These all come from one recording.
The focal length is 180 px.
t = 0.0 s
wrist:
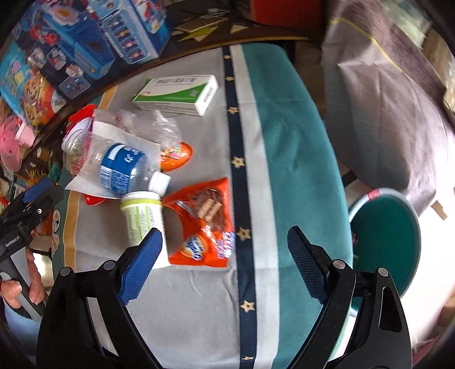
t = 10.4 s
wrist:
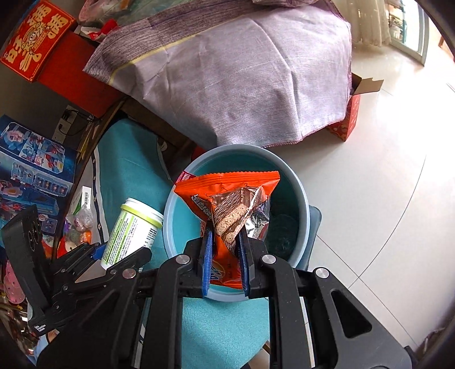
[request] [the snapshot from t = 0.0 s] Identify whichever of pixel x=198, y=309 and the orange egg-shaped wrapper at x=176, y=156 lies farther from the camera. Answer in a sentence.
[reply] Between pixel x=198, y=309 and the orange egg-shaped wrapper at x=176, y=156, the more distant from the lens is the orange egg-shaped wrapper at x=176, y=156.
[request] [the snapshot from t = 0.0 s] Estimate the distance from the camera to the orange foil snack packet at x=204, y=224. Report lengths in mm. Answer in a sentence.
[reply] The distance from the camera to the orange foil snack packet at x=204, y=224 is 166 mm.
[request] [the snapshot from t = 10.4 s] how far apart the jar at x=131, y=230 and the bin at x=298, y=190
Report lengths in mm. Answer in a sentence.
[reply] The actual distance between the jar at x=131, y=230 and the bin at x=298, y=190 is close to 193 mm.
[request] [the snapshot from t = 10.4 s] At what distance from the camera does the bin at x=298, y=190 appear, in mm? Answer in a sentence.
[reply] In camera coordinates, the bin at x=298, y=190 has a depth of 196 mm.
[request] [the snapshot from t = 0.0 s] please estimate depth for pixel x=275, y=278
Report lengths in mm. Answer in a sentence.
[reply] Looking through the camera, pixel x=275, y=278 is about 168 mm away.
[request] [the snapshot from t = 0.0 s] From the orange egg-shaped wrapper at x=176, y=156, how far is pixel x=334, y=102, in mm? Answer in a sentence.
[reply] Going straight from the orange egg-shaped wrapper at x=176, y=156 to pixel x=334, y=102 covers 412 mm.
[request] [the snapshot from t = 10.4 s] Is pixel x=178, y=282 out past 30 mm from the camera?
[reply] Yep
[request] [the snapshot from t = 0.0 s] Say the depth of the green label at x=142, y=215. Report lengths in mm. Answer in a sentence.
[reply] Judging by eye, the green label at x=142, y=215 is 173 mm from the camera.
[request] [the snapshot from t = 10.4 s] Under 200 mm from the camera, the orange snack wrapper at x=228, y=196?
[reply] Yep
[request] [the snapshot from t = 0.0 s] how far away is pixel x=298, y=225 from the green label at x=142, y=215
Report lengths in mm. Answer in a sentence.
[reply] The green label at x=142, y=215 and pixel x=298, y=225 sit about 175 mm from each other.
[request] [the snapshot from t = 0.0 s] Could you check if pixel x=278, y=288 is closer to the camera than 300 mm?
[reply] Yep
